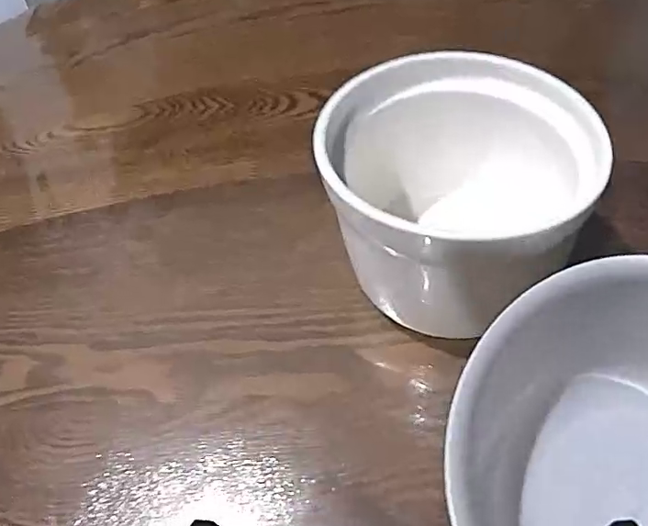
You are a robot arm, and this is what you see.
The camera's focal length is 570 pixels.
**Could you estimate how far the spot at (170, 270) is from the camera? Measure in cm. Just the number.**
21.4

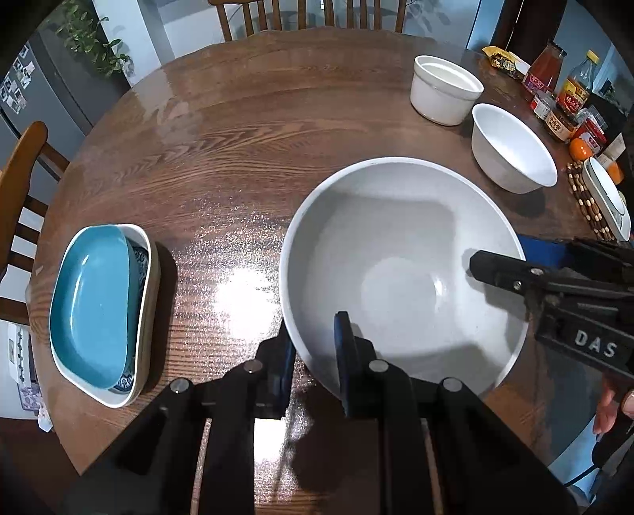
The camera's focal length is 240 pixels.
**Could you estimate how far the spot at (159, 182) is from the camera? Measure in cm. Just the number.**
19.5

